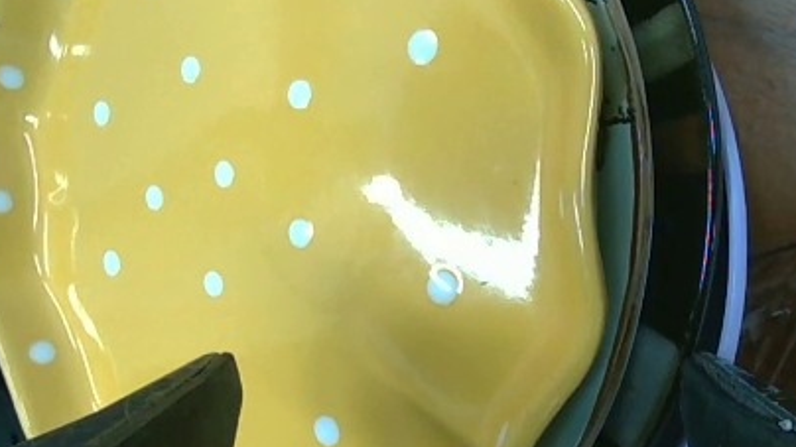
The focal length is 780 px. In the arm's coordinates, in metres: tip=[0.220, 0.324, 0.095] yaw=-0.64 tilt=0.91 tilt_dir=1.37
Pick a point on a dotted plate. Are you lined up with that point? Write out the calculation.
Dotted plate: pixel (282, 105)
Spot straight below the gripper: (482, 360)
Offset right in the image ≈ -0.053 m
Offset up in the image ≈ 0.056 m
Image right, in the arm's axes = (cos(yaw), sin(yaw)) = (cos(-0.64), sin(-0.64)) = (0.802, -0.597)
Image up, in the arm's axes = (-sin(yaw), cos(yaw)) = (0.597, 0.802)
Move = offset right × image right + offset up × image up = -0.053 × (0.802, -0.597) + 0.056 × (0.597, 0.802) = (-0.009, 0.077) m
New position = tip + move = (0.220, 0.324) + (-0.009, 0.077) = (0.211, 0.401) m
Distance to move = √((-0.009)² + 0.077²) = 0.078 m
Lined up (within 0.02 m)? 0.078 ≥ 0.02, so no
